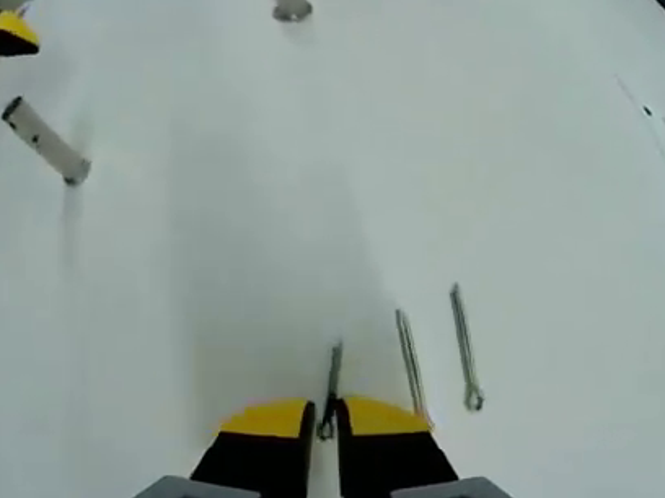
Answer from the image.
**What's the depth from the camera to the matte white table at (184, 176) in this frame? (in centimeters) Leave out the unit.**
15.0

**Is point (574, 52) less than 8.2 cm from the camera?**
no

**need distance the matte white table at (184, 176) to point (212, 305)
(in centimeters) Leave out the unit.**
6.3

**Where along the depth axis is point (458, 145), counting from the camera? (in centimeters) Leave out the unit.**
15.9

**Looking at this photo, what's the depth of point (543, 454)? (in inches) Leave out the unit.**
4.5

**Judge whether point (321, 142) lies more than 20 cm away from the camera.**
no

